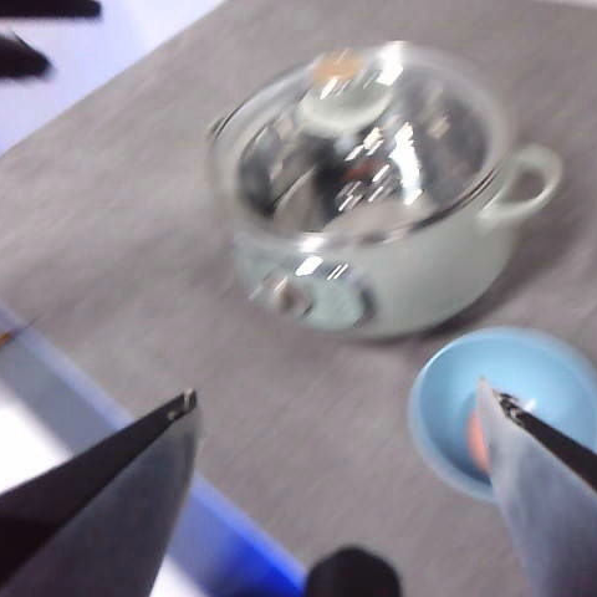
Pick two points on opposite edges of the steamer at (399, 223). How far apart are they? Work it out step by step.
True span ≈ 25.7 cm
Edge pixels: (264, 85), (476, 301)
Span in the image = √((476 − 264)² + (301 − 85)²) = 303 px
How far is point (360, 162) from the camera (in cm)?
53.1
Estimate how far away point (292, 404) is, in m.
0.46
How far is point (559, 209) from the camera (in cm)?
52.7
